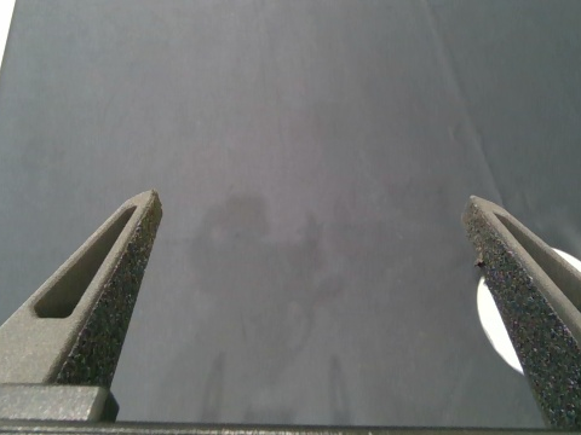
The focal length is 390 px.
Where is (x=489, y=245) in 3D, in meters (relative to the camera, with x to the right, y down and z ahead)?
(0.056, 0.008, 0.111)

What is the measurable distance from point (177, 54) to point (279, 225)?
0.924 feet

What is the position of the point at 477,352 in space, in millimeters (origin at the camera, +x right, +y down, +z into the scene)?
(180, 130, 382)

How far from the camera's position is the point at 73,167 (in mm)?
439

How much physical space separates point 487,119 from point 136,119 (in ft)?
1.440

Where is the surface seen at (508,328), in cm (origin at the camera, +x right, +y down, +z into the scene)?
(5.6, 2.8, 10.2)

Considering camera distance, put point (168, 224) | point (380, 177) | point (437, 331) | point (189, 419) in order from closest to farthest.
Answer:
point (189, 419), point (437, 331), point (168, 224), point (380, 177)

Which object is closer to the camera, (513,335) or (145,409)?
(513,335)

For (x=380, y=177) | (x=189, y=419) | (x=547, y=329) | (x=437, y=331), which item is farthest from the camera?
(x=380, y=177)

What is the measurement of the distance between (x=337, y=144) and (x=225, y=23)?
0.812ft

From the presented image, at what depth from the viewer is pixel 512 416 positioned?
360 millimetres

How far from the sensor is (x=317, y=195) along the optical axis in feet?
1.456

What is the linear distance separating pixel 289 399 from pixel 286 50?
432mm

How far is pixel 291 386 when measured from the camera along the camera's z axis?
1.182 ft

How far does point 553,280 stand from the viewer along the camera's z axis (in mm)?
95

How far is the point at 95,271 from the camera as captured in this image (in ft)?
0.293

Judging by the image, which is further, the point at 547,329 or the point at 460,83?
the point at 460,83

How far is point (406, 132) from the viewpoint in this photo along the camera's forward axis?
488 millimetres

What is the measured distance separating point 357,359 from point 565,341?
12.36 inches

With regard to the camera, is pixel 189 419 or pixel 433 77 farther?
pixel 433 77

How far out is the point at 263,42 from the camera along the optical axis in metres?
0.536

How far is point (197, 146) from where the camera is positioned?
0.461m
